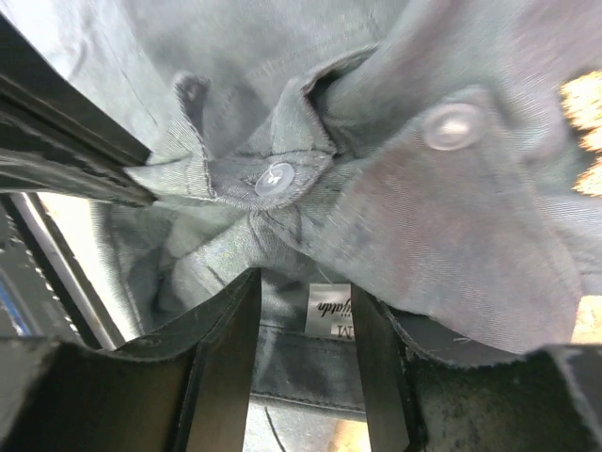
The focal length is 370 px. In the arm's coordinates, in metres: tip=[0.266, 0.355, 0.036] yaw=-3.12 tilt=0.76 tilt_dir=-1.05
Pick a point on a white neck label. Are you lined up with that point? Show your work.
White neck label: at (329, 311)
Where the gripper would land if lowered vertically: (305, 276)
Error right in the image ≈ 0.011 m
Error up in the image ≈ -0.014 m
Image right, in the arm's axes = (cos(yaw), sin(yaw)) = (cos(-3.12), sin(-3.12)) = (-1.000, -0.022)
Image up, in the arm's axes = (-sin(yaw), cos(yaw)) = (0.022, -1.000)
Move = error right × image right + error up × image up = 0.011 × (-1.000, -0.022) + (-0.014) × (0.022, -1.000) = (-0.011, 0.014) m
Target = tip + move = (0.266, 0.355) + (-0.011, 0.014) = (0.255, 0.369) m
Length of the move = √((-0.011)² + 0.014²) = 0.018 m
Lined up (within 0.02 m)? 0.018 < 0.02, so yes
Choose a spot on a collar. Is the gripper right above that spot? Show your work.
Collar: at (470, 217)
Where the gripper would land if lowered vertically: (305, 276)
Error right in the image ≈ 0.059 m
Error up in the image ≈ 0.031 m
Image right, in the arm's axes = (cos(yaw), sin(yaw)) = (cos(-3.12), sin(-3.12)) = (-1.000, -0.022)
Image up, in the arm's axes = (-sin(yaw), cos(yaw)) = (0.022, -1.000)
Move = error right × image right + error up × image up = 0.059 × (-1.000, -0.022) + 0.031 × (0.022, -1.000) = (-0.058, -0.032) m
Target = tip + move = (0.266, 0.355) + (-0.058, -0.032) = (0.208, 0.323) m
Length of the move = √((-0.058)² + (-0.032)²) = 0.066 m
Lined up (within 0.02 m)? 0.066 ≥ 0.02, so no
